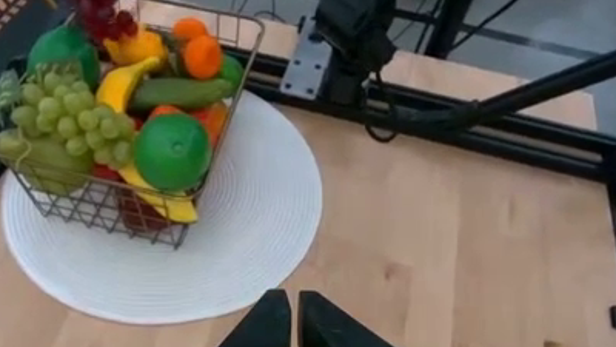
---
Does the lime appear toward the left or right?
Left
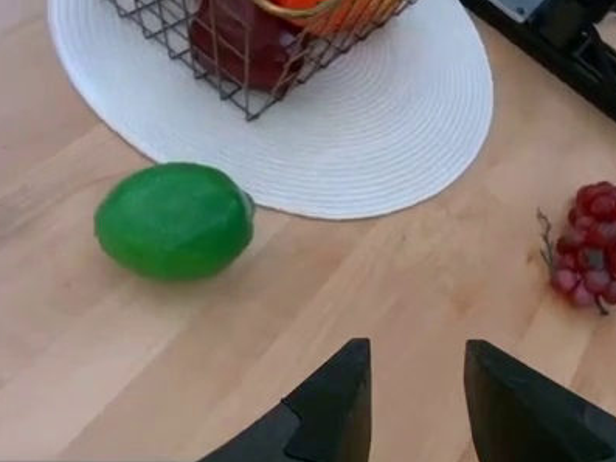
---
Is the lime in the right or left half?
Left
